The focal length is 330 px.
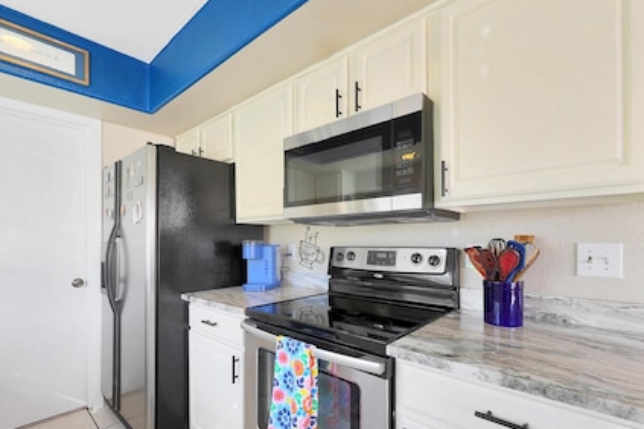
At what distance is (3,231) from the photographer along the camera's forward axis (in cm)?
217

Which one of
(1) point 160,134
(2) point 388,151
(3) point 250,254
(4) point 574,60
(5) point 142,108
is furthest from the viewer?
(1) point 160,134

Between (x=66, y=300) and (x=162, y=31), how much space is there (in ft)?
6.12

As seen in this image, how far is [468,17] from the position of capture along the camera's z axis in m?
1.21

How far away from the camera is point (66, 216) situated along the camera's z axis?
93.6 inches

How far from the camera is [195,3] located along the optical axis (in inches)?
72.6

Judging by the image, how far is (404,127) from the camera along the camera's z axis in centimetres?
128

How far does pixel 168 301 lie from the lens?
1817mm

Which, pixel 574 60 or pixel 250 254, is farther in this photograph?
pixel 250 254

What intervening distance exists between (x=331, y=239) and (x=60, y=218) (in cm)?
187

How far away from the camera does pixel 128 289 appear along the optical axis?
1972 millimetres

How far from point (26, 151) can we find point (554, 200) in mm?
2946

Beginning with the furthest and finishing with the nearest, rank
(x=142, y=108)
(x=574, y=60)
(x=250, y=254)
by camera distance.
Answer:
(x=142, y=108), (x=250, y=254), (x=574, y=60)

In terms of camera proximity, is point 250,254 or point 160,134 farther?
point 160,134

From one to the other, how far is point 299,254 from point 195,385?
3.13 feet

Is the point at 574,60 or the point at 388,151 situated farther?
the point at 388,151

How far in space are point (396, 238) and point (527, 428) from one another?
1047 millimetres

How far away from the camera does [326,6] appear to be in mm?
1363

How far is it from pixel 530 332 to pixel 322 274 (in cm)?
119

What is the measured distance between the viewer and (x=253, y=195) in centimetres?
201

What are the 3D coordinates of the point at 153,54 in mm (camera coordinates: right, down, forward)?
(-1062, -997, 2303)

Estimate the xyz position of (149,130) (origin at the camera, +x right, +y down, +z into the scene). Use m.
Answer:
(-1.33, -0.63, 2.77)

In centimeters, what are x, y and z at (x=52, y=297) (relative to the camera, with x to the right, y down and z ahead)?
(-180, 58, 228)
